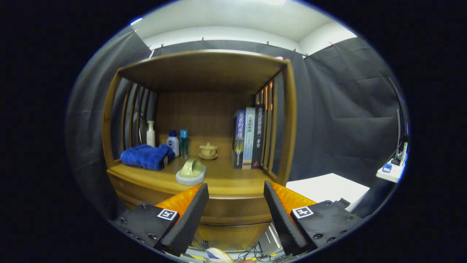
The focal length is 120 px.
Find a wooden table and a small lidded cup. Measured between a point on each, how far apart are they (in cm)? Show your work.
Wooden table: pixel (226, 182), depth ≈ 30.6 cm
Small lidded cup: pixel (208, 150), depth ≈ 52.3 cm
Difference across the image ≈ 12.2 cm
Depth difference = 52.3 − 30.6 = 21.7 cm
Straight-line distance = √(difference across the image² + depth difference²) = √(12.2² + 21.7²) = 24.9 cm
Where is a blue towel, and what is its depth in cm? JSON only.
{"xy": [146, 156], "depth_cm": 30.1}
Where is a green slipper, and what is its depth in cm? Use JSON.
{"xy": [191, 171], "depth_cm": 28.8}
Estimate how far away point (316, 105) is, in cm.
95.5
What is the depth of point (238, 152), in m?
0.435
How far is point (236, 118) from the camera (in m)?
0.439
